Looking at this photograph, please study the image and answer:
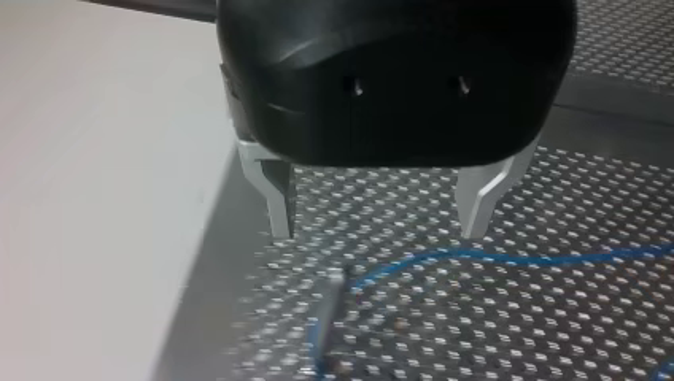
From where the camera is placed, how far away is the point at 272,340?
361mm

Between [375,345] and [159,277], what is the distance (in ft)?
0.58

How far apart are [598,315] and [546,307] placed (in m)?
0.04

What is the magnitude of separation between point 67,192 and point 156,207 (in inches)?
2.99

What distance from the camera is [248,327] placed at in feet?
1.20

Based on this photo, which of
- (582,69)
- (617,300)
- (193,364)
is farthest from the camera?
(582,69)

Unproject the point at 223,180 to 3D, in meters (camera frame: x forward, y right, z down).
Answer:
(0.436, -0.108, -0.023)

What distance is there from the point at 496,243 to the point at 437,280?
6.9cm

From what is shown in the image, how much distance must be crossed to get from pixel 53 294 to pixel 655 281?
0.50 metres

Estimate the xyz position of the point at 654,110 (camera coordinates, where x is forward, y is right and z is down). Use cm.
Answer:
(55.0, 35.4, -10.8)

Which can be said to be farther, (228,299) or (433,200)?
(433,200)

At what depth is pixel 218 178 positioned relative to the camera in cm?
44.3

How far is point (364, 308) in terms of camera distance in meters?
0.38

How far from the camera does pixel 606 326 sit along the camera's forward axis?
1.307ft

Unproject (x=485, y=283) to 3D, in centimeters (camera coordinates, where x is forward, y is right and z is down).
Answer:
(40.7, 12.0, 6.6)

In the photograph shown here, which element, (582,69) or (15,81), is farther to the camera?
(582,69)

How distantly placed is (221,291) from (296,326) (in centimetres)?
6.5

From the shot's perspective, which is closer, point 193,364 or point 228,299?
point 193,364

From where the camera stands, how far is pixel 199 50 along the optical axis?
0.54 meters

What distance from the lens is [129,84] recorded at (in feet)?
1.62

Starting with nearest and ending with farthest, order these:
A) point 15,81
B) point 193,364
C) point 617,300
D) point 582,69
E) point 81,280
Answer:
point 193,364 → point 81,280 → point 617,300 → point 15,81 → point 582,69

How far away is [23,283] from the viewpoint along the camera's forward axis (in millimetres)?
366

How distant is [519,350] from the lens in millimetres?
378
